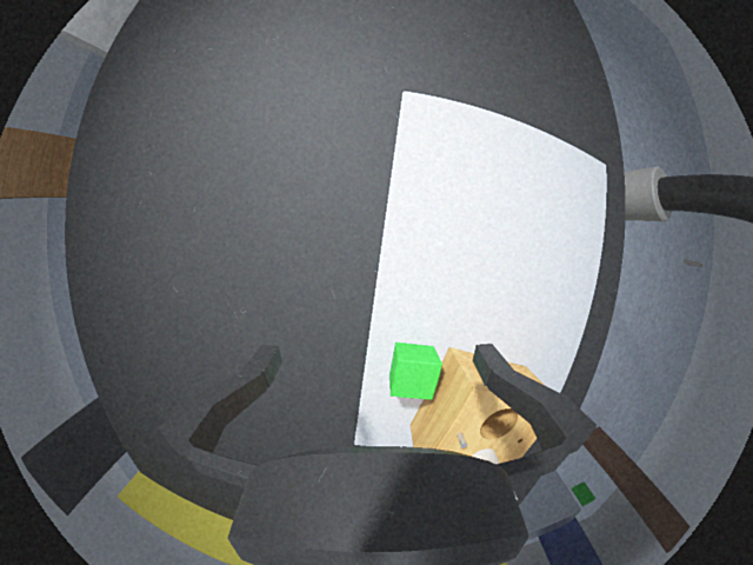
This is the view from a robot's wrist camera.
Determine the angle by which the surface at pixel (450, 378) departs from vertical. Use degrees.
0

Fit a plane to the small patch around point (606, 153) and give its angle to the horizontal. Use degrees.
0

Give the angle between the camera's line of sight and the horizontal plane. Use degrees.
79

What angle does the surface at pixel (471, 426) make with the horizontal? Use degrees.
0

